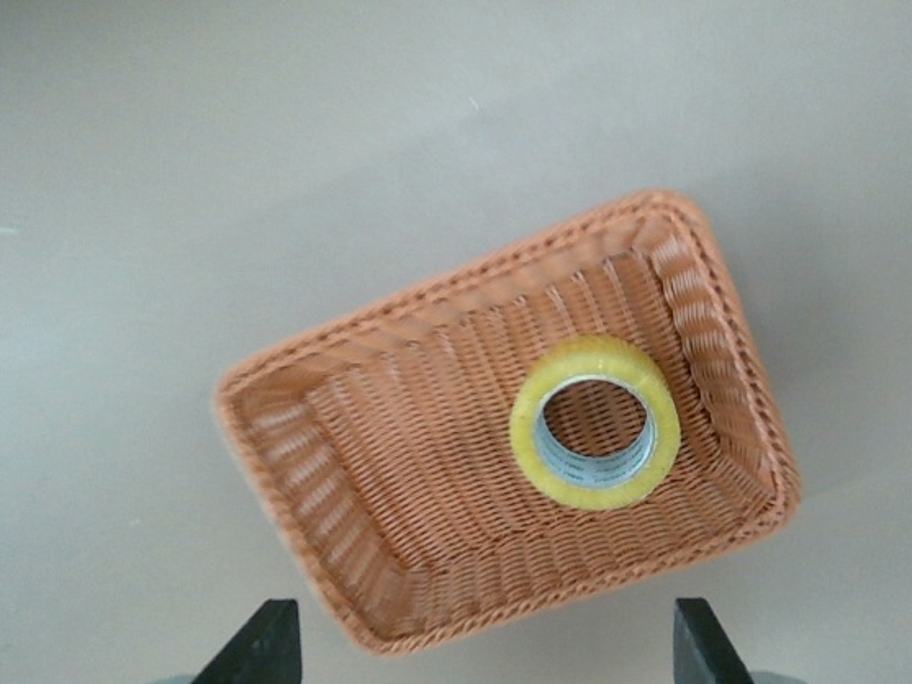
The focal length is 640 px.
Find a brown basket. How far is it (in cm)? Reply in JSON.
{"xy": [365, 424], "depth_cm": 47.6}
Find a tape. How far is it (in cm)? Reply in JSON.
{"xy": [583, 481], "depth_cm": 43.3}
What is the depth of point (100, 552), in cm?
53.0
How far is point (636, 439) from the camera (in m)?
0.46
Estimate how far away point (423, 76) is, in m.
0.42
